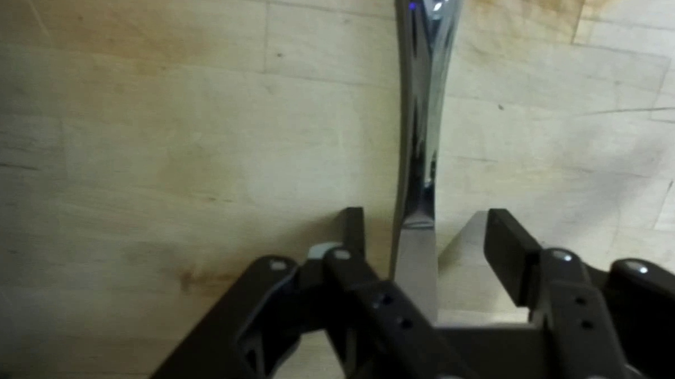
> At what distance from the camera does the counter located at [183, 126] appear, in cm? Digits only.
15.2
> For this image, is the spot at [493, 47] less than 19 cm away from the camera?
yes
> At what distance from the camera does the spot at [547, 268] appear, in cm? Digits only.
11.5
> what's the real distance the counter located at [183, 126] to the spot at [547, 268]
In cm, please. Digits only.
12.9
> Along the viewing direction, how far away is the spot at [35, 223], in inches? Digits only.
6.3
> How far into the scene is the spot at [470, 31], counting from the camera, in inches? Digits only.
5.7
